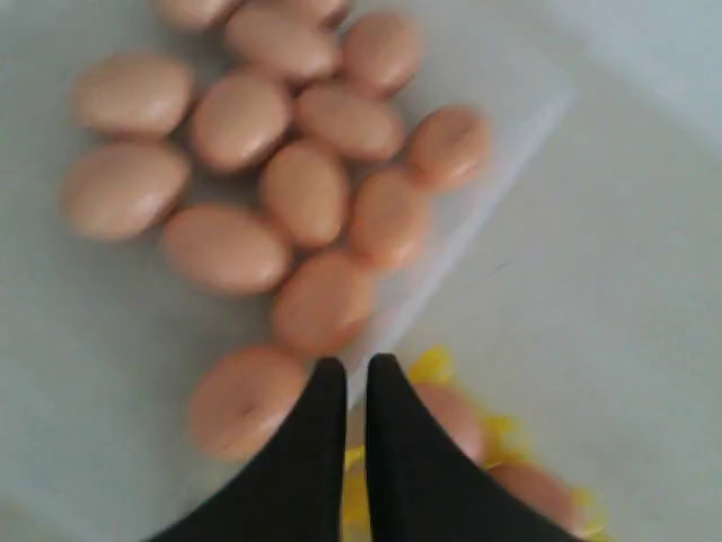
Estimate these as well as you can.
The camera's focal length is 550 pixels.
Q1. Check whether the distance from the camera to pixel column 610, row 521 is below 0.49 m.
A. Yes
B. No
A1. A

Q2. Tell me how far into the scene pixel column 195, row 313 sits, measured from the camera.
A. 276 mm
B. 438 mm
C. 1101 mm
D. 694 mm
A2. A

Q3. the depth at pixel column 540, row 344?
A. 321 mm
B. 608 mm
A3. A

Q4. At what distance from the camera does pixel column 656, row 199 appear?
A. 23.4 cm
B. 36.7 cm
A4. B

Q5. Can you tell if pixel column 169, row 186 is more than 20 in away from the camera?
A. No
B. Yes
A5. A

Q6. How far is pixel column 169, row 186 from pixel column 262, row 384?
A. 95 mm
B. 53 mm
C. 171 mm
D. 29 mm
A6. A

